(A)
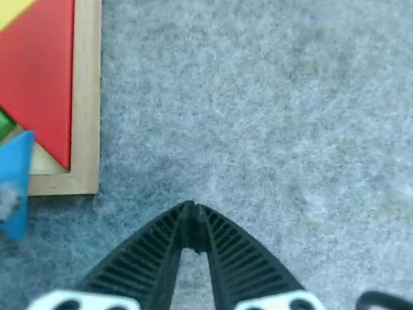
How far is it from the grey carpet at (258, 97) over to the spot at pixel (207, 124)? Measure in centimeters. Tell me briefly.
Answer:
Looks like 2.9 cm.
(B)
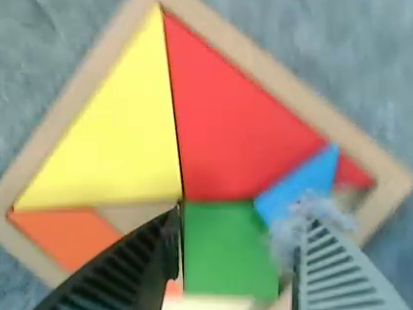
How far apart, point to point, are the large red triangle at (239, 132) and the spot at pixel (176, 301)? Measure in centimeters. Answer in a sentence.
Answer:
It comes to 7.4 cm.
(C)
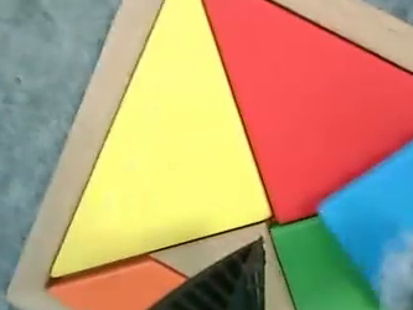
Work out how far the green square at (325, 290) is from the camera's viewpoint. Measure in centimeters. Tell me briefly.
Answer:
Around 14.7 cm.
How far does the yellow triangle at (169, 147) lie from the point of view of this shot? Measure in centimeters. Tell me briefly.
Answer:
Maybe 15.3 cm.
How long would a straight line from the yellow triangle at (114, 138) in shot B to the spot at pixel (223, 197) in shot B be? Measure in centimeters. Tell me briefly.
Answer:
Somewhere around 4.7 cm.
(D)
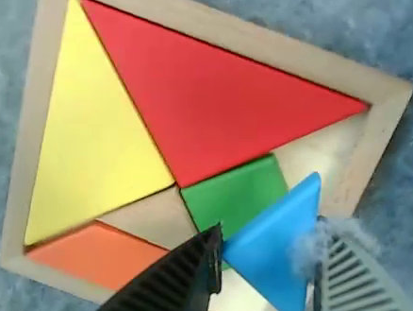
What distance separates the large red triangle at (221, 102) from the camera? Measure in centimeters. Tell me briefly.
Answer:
Estimated at 14.1 cm.
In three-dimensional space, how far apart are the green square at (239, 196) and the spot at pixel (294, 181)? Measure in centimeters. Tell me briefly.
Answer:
Best guess: 2.1 cm.
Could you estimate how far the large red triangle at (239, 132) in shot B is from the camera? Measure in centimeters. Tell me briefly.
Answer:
Close to 16.3 cm.
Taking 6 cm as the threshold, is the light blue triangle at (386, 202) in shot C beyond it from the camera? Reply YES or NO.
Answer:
YES
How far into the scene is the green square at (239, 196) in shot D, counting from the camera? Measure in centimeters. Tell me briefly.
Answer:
15.1 cm or so.
